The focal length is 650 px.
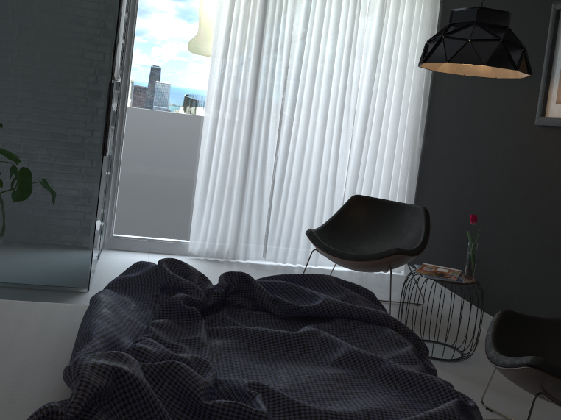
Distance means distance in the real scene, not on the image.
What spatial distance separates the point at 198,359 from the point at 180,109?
147 inches

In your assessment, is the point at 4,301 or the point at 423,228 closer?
the point at 4,301

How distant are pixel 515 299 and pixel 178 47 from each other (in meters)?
3.07

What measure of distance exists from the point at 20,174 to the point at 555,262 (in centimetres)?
296

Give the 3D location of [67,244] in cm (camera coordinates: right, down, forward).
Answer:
(-127, 20, 390)

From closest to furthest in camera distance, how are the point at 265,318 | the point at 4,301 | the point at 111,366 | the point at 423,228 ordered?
the point at 111,366 < the point at 265,318 < the point at 4,301 < the point at 423,228

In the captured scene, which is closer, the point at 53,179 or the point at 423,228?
the point at 53,179

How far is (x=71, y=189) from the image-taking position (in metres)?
3.86

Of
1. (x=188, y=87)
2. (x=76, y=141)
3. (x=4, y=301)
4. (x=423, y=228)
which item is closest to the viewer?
(x=4, y=301)

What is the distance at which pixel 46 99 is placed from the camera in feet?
12.3

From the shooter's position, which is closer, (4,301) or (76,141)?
(4,301)

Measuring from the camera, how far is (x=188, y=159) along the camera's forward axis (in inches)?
205

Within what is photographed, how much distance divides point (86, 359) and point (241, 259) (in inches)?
161

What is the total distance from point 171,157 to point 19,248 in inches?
63.9

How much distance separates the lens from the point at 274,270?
5.16 meters

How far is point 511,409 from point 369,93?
115 inches

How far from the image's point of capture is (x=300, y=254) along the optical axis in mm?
5426

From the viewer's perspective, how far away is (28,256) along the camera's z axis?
387 centimetres

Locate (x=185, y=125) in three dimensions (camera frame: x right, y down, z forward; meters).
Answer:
(-0.76, -0.68, 5.16)

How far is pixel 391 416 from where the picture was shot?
153 cm

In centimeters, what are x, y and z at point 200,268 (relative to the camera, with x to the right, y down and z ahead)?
(-60, 43, 492)

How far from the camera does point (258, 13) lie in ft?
16.6

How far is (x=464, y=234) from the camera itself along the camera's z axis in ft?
15.2
